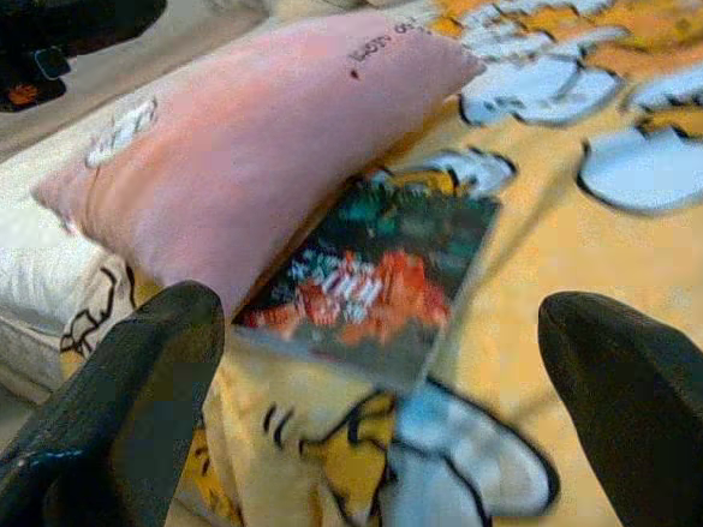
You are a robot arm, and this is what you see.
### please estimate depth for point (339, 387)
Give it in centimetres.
29.0 centimetres

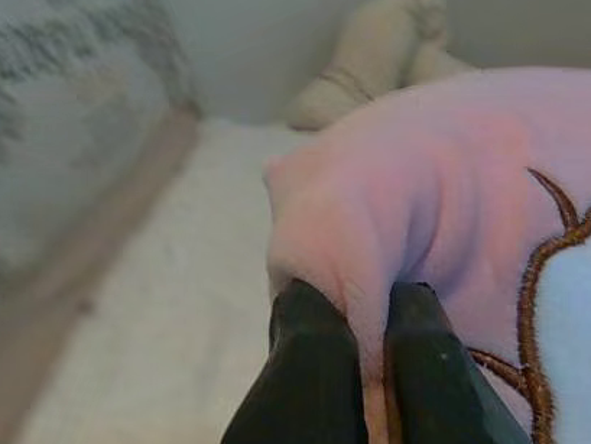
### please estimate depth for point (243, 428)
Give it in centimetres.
6.6 centimetres

